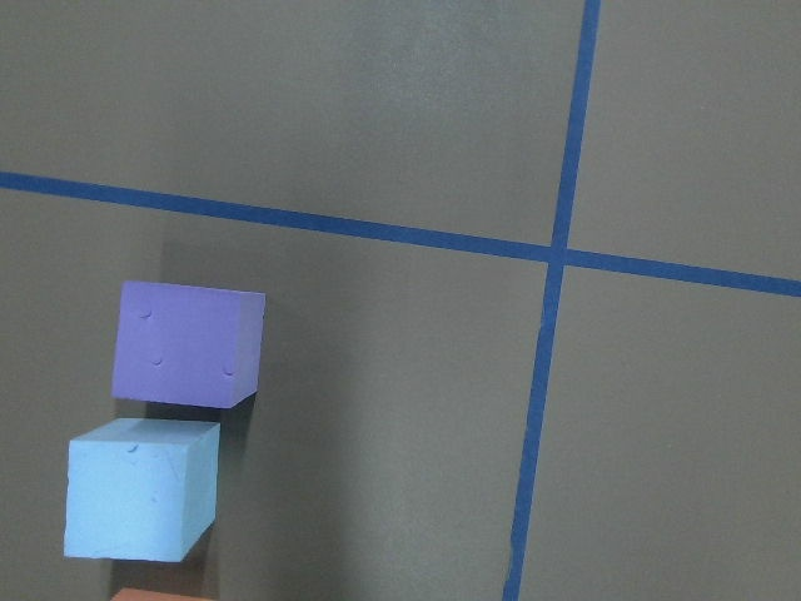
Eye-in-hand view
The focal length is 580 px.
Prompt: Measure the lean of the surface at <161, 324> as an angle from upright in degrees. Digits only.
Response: 89

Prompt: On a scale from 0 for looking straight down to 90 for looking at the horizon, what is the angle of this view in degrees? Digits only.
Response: 2

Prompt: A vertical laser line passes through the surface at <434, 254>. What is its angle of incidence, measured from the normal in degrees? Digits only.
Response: 0

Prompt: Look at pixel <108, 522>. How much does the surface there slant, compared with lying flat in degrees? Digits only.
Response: 8

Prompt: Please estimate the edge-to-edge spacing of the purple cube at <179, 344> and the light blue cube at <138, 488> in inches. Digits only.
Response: 0.8

